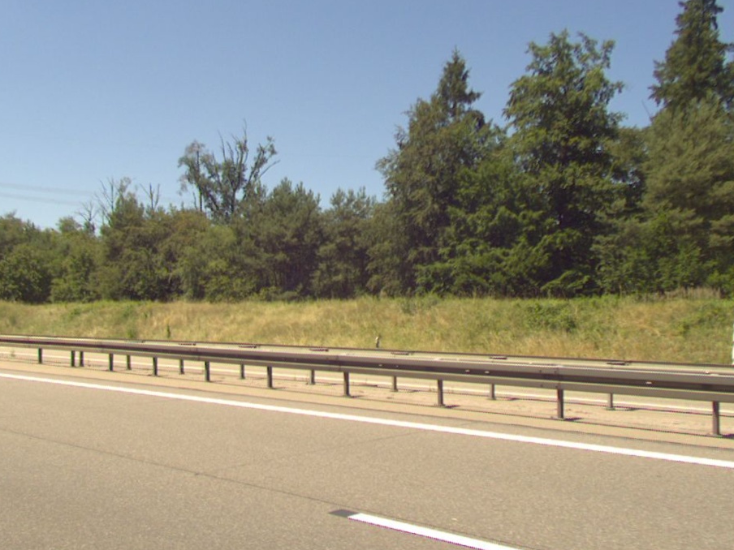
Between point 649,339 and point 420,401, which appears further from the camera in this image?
point 649,339

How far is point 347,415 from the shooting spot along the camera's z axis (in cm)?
1150

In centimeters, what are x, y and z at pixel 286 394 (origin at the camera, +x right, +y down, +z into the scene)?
(-147, 209, 1441)

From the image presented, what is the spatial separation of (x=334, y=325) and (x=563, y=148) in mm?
21154

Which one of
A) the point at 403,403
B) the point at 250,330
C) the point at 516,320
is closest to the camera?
the point at 403,403

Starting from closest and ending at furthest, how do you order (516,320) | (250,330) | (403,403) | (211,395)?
(403,403), (211,395), (516,320), (250,330)

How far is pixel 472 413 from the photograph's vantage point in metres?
12.1

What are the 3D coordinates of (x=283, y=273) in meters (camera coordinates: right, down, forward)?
(-8.03, -0.14, 77.12)

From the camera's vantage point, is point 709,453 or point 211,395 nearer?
point 709,453

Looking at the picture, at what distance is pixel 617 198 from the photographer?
5282cm

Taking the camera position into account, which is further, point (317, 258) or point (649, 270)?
point (317, 258)

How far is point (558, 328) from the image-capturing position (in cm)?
3682

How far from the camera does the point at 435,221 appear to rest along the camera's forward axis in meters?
55.6

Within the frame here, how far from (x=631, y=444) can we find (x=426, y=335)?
31.5 m

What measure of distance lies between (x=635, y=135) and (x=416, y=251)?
78.3 feet

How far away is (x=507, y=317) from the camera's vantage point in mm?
39413

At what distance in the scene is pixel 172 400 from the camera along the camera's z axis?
523 inches

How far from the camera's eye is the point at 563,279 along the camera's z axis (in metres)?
49.8

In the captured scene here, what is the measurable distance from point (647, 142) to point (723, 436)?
210ft

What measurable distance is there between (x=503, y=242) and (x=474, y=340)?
1792 cm

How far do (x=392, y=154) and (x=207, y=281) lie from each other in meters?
26.5

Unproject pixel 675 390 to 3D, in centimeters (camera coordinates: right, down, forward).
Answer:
(363, 134, 997)

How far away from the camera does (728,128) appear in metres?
53.6
